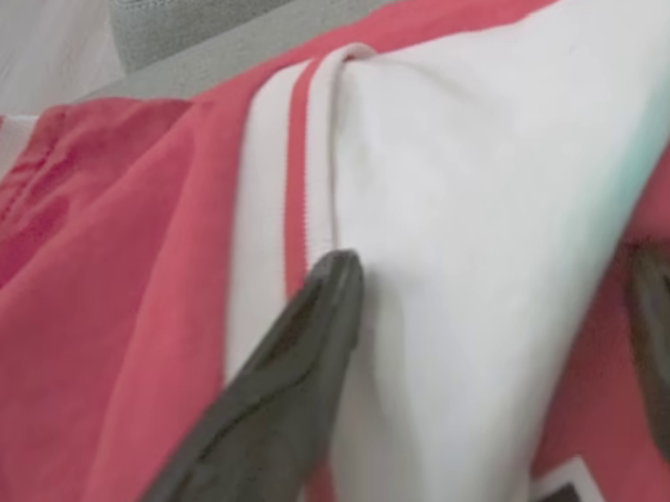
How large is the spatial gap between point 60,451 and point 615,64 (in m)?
0.112

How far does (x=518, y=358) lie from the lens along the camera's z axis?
0.089 m

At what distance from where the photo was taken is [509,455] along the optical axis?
86 mm

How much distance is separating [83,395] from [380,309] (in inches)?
2.29

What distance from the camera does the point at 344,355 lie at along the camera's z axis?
0.313 ft

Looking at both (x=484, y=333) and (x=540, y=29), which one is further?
(x=540, y=29)

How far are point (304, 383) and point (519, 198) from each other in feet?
0.135

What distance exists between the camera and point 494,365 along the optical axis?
0.295ft

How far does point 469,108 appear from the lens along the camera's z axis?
11.6 cm

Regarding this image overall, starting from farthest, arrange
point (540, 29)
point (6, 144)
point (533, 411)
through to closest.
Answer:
point (6, 144)
point (540, 29)
point (533, 411)

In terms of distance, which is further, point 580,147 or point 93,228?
point 93,228

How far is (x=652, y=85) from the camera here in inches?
3.78

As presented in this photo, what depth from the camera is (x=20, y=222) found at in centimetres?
15.8

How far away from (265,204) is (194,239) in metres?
0.013

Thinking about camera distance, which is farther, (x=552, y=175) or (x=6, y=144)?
(x=6, y=144)

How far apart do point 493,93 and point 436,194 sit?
23mm

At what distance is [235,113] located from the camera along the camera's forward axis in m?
0.136

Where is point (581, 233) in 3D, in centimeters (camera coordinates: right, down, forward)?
(3.4, -0.2, 9.2)

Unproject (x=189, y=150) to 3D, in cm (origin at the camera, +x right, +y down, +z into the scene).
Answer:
(-2.7, -1.9, 13.8)

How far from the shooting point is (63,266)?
134mm

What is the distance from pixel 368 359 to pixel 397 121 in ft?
0.144

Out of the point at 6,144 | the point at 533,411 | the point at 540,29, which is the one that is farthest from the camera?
the point at 6,144

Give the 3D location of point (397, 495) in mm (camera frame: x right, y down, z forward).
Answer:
(8, 31, 89)
